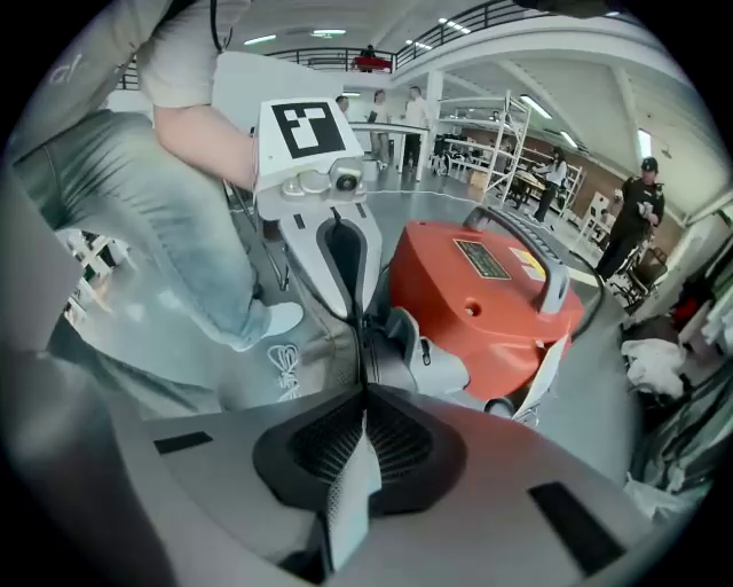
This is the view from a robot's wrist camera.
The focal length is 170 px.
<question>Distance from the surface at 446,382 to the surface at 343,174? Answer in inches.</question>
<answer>It's about 7.4 in.</answer>
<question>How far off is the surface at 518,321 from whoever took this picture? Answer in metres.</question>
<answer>The camera is 0.106 m from the surface at 518,321.</answer>
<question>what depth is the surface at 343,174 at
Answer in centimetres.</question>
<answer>Maybe 12.2 cm.</answer>
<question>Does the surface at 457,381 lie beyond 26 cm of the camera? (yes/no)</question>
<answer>no</answer>
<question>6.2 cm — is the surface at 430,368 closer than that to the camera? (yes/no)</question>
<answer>no</answer>
